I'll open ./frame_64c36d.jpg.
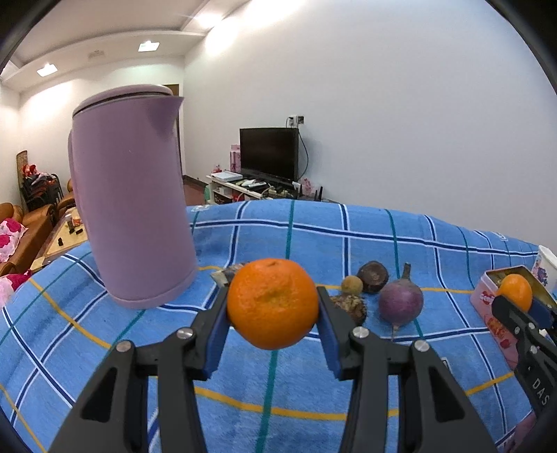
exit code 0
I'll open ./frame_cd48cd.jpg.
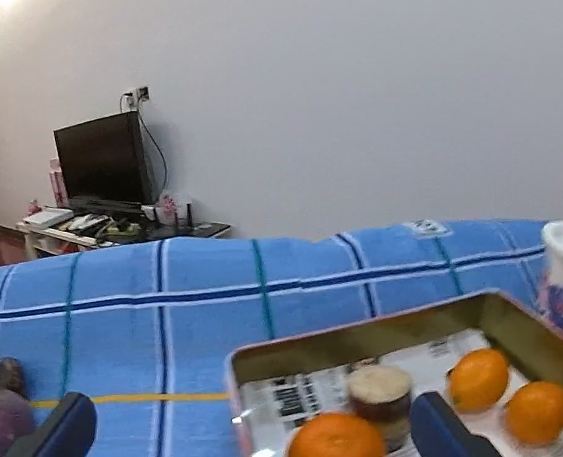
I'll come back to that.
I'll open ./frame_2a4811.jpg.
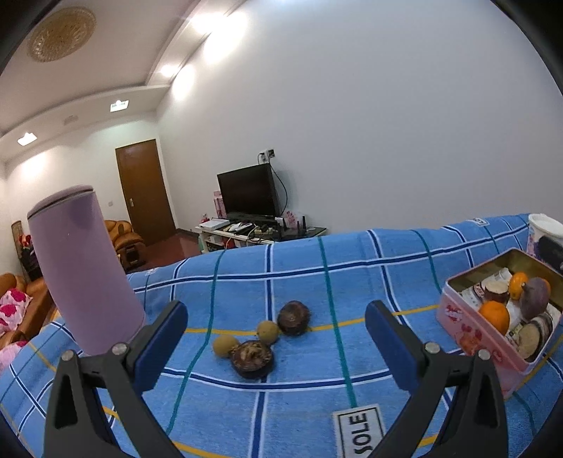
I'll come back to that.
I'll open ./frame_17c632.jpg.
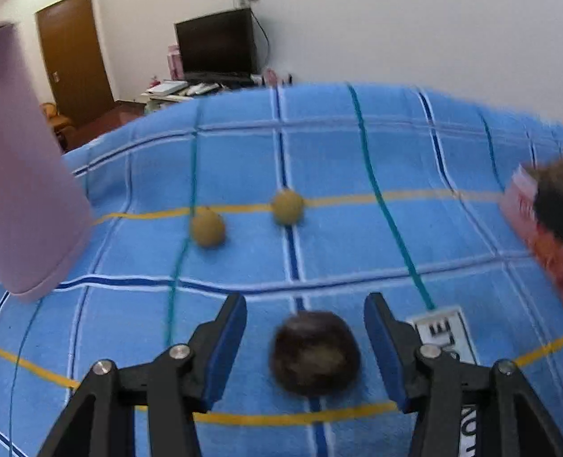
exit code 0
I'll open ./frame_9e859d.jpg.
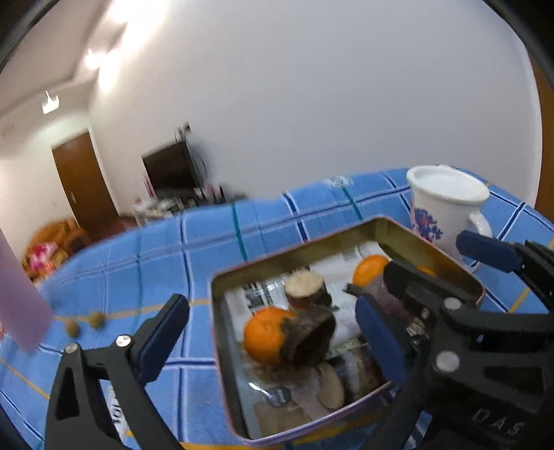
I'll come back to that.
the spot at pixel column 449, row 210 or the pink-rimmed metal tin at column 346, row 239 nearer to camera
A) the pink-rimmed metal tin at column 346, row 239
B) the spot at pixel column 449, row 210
B
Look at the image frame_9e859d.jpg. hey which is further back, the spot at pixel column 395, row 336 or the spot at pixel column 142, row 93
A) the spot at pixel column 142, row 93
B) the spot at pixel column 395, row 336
A
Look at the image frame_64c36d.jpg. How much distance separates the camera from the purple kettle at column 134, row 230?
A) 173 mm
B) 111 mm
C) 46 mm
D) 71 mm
A
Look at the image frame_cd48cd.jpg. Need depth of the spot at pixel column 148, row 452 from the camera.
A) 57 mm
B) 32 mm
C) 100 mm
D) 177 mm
D
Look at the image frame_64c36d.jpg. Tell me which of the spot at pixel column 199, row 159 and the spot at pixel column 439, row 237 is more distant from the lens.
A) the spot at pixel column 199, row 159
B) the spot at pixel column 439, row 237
A
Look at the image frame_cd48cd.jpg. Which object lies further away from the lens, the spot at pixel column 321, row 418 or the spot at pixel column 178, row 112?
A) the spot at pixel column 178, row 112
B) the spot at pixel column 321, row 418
A
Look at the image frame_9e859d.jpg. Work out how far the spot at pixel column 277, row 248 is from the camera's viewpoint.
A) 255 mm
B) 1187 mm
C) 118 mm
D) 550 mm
A
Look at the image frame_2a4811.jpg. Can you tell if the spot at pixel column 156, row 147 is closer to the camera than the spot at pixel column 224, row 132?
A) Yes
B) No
B
